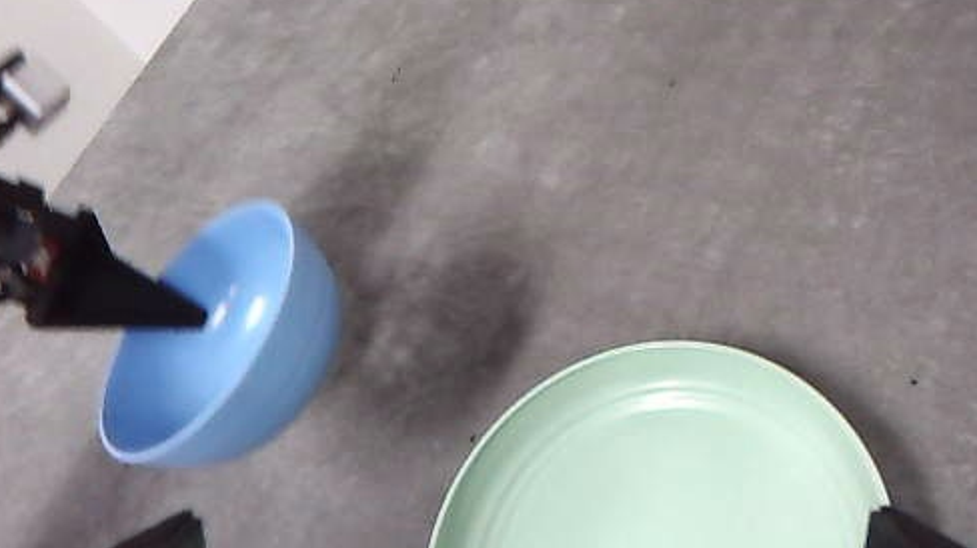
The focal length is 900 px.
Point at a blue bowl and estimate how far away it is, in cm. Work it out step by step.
Location: (281, 313)
Edges: (155, 465), (303, 230)
Apparent span = sqrt((303 - 155)^2 + (465 - 230)^2) = 278 px
Physical span ≈ 11.7 cm
Distance from the camera = focal length * physical span / apparent span = 900 * 11.7 / 278 = 37.9 cm
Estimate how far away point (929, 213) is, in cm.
42.0
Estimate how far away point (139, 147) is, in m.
0.806
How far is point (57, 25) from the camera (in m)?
1.452
